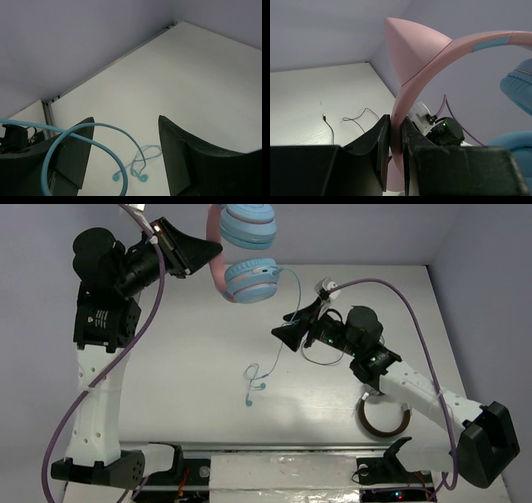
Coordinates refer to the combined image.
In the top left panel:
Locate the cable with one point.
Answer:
[103,125]

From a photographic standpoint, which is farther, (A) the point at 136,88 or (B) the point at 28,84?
(B) the point at 28,84

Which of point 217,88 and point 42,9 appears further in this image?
point 42,9

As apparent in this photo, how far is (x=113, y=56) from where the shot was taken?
75.4 cm

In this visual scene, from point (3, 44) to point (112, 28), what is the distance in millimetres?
394

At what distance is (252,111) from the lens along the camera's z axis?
15.63 inches

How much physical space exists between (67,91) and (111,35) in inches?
11.95

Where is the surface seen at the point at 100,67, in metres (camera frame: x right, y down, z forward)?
(-0.146, -0.149, 0.754)

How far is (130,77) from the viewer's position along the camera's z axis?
61.1 centimetres

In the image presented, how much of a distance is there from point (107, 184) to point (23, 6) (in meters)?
0.588

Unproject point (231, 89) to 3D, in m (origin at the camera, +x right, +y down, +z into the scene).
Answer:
(0.280, -0.028, 0.453)

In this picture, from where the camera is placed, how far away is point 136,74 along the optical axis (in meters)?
0.611

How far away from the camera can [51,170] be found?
0.072 meters

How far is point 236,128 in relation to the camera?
0.385 metres

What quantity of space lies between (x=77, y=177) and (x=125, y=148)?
34.9 cm

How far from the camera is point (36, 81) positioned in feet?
2.152

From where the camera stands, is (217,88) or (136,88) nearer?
(217,88)

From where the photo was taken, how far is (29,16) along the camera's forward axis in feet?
1.722
